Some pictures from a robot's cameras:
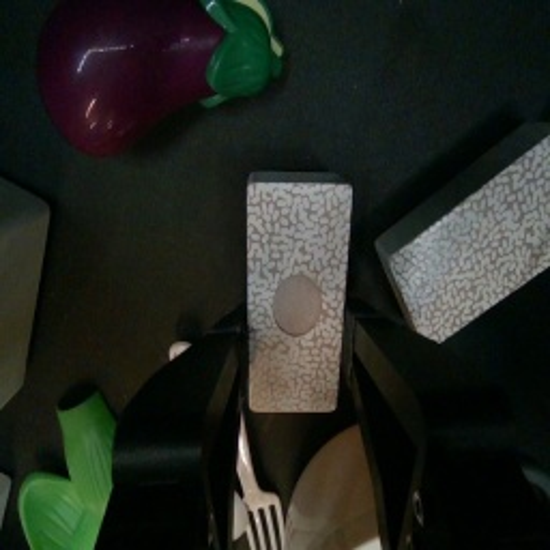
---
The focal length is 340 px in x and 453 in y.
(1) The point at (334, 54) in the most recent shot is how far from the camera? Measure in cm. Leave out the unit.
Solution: 13.2
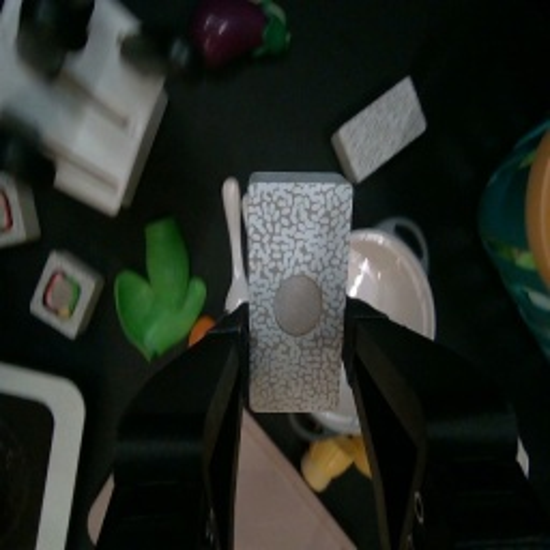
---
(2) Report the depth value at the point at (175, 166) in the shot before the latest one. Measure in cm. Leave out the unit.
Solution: 14.6
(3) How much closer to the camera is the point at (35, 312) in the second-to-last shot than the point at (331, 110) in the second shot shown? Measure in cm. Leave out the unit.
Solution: 12.5
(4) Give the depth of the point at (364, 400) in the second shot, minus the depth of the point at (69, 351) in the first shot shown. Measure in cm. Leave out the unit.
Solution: -5.5
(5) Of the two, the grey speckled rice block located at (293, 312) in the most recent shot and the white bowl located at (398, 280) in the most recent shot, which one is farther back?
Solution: white bowl
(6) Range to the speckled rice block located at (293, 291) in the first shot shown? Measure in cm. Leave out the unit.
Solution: 12.3
